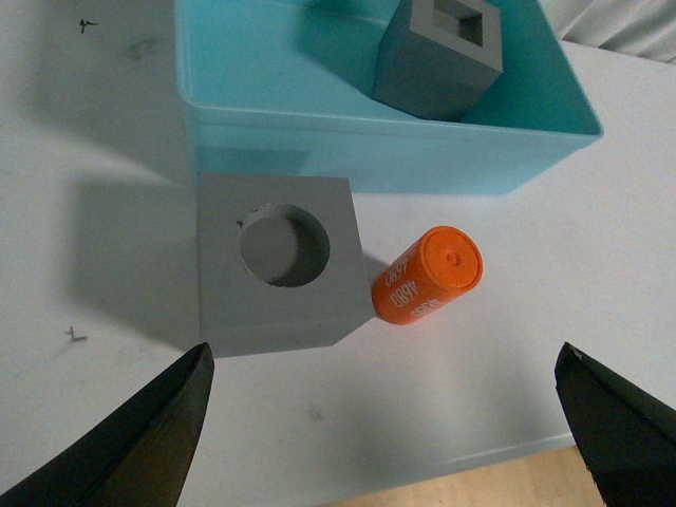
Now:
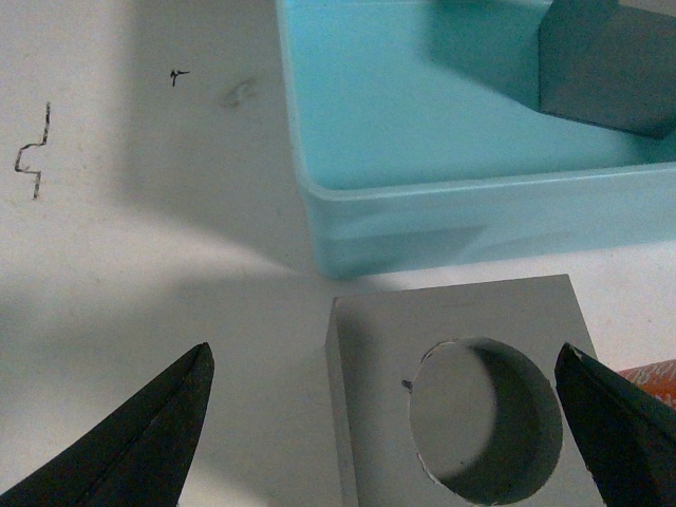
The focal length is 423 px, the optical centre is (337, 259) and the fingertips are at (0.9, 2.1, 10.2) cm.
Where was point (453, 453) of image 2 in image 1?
[267, 269]
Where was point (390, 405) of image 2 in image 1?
[227, 233]
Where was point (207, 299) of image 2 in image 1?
[104, 195]
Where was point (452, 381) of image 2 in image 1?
[272, 234]
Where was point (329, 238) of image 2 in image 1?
[201, 144]
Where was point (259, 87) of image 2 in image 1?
[159, 47]
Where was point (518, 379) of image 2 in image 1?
[312, 235]
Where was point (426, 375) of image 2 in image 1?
[256, 228]
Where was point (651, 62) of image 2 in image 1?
[430, 71]
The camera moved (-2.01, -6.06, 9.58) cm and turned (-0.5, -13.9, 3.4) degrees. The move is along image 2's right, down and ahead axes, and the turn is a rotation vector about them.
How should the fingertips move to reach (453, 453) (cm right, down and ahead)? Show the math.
Match in image 1: (267, 269)
Lens distortion: small
With the camera's turn undone = (267, 269) rotated by (0.5, 13.9, -3.4) degrees = (371, 266)
Disparity in y = 266 − 453 = -187 px
Pixels from centre = 266 − 259 = 7 px
Depth = (focal length × move down − pixels from centre × move ahead) / disparity = (423 × (-6.06) − 7 × 9.58) / (-187) = (-2563.38 − 67.06) / (-187) = -2630.44 / (-187) = 14.1 cm
Right of the camera = (x − centre x) × depth / focal length = (453 − 337) × 14.1 / 423 = 3.9 cm
Down from the camera = (y − centre y) × depth / focal length = (453 − 259) × 14.1 / 423 = 6.5 cm
From the fingertips = (right, down, depth) − fingertips = (3.9, 6.5, 14.1) − (0.9, 2.1, 10.2) = (3.0, 4.4, 3.9) cm
Would the fingertips close on that exact spot? no
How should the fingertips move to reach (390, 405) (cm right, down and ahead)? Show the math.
Match in image 1: (227, 233)
Lens distortion: small
With the camera's turn undone = (227, 233) rotated by (0.5, 13.9, -3.4) degrees = (331, 234)
Disparity in y = 234 − 405 = -171 px
Pixels from centre = 234 − 259 = -25 px
Depth = (focal length × move down − pixels from centre × move ahead) / disparity = (423 × (-6.06) − (-25) × 9.58) / (-171) = (-2563.38 − (-239.5)) / (-171) = -2323.88 / (-171) = 13.6 cm
Right of the camera = (x − centre x) × depth / focal length = (390 − 337) × 13.6 / 423 = 1.7 cm
Down from the camera = (y − centre y) × depth / focal length = (405 − 259) × 13.6 / 423 = 4.7 cm
From the fingertips = (right, down, depth) − fingertips = (1.7, 4.7, 13.6) − (0.9, 2.1, 10.2) = (0.8, 2.6, 3.4) cm
Would the fingertips close on that exact spot? no
